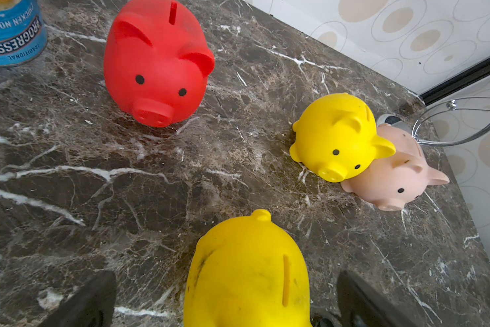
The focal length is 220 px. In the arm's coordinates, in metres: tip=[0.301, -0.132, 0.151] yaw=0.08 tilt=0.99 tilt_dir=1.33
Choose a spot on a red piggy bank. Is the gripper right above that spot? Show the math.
Red piggy bank: at (158, 54)
Where the gripper would land: (159, 277)
Gap right in the picture ≈ -0.040 m
Gap up in the picture ≈ 0.155 m
Picture right, in the arm's axes = (cos(yaw), sin(yaw)) = (cos(0.08), sin(0.08)) = (0.997, 0.080)
Picture up, in the arm's axes = (-sin(yaw), cos(yaw)) = (-0.080, 0.997)
Move = gap right × picture right + gap up × picture up = -0.040 × (0.997, 0.080) + 0.155 × (-0.080, 0.997) = (-0.052, 0.151) m
Goal = tip + move = (0.301, -0.132) + (-0.052, 0.151) = (0.249, 0.019) m
Distance to move = √((-0.052)² + 0.151²) = 0.160 m
Lined up (within 0.02 m)? 0.160 ≥ 0.02, so no
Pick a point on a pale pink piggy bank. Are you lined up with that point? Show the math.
Pale pink piggy bank: at (395, 179)
Where the gripper would land: (159, 277)
Gap right in the picture ≈ 0.284 m
Gap up in the picture ≈ 0.110 m
Picture right, in the arm's axes = (cos(yaw), sin(yaw)) = (cos(0.08), sin(0.08)) = (0.997, 0.080)
Picture up, in the arm's axes = (-sin(yaw), cos(yaw)) = (-0.080, 0.997)
Move = gap right × picture right + gap up × picture up = 0.284 × (0.997, 0.080) + 0.110 × (-0.080, 0.997) = (0.274, 0.132) m
Goal = tip + move = (0.301, -0.132) + (0.274, 0.132) = (0.575, 0.000) m
Distance to move = √(0.274² + 0.132²) = 0.304 m
Lined up (within 0.02 m)? 0.304 ≥ 0.02, so no
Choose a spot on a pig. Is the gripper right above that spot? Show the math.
Pig: at (338, 145)
Where the gripper would land: (159, 277)
Gap right in the picture ≈ 0.183 m
Gap up in the picture ≈ 0.136 m
Picture right, in the arm's axes = (cos(yaw), sin(yaw)) = (cos(0.08), sin(0.08)) = (0.997, 0.080)
Picture up, in the arm's axes = (-sin(yaw), cos(yaw)) = (-0.080, 0.997)
Move = gap right × picture right + gap up × picture up = 0.183 × (0.997, 0.080) + 0.136 × (-0.080, 0.997) = (0.172, 0.150) m
Goal = tip + move = (0.301, -0.132) + (0.172, 0.150) = (0.473, 0.018) m
Distance to move = √(0.172² + 0.150²) = 0.228 m
Lined up (within 0.02 m)? 0.228 ≥ 0.02, so no
